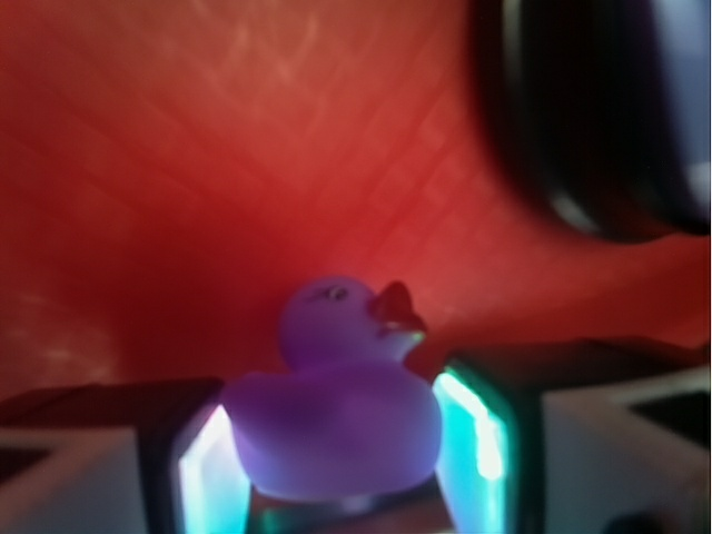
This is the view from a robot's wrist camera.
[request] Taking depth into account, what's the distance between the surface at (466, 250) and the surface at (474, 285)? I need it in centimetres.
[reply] 0.9 cm
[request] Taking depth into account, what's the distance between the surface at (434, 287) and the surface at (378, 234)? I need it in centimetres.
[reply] 1.9 cm
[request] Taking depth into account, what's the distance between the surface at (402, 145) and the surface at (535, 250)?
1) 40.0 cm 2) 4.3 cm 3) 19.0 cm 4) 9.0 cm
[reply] 2)
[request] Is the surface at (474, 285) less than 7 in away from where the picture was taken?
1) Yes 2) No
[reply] 1)
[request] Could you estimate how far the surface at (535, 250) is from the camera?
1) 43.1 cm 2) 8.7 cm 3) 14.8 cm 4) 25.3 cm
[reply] 2)
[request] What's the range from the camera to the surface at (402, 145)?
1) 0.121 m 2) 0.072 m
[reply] 2)
